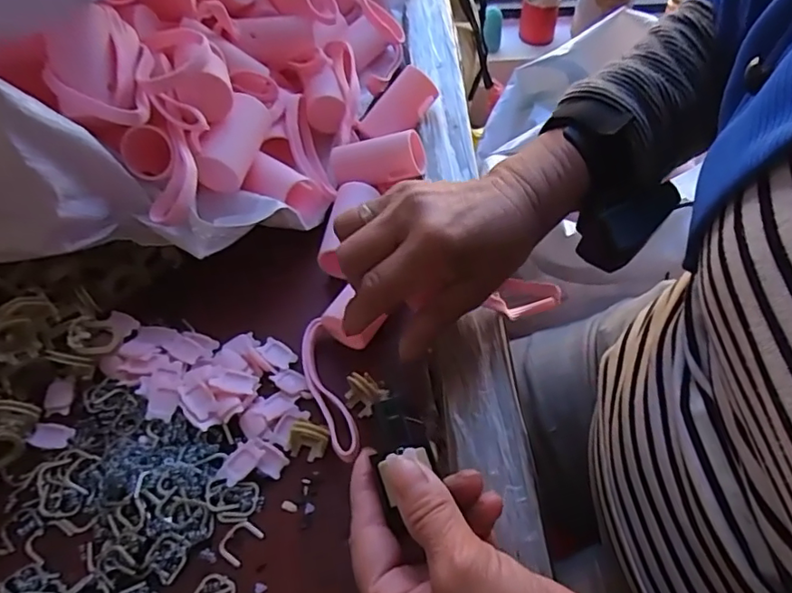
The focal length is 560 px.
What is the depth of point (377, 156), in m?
0.385
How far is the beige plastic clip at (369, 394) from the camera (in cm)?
32.1
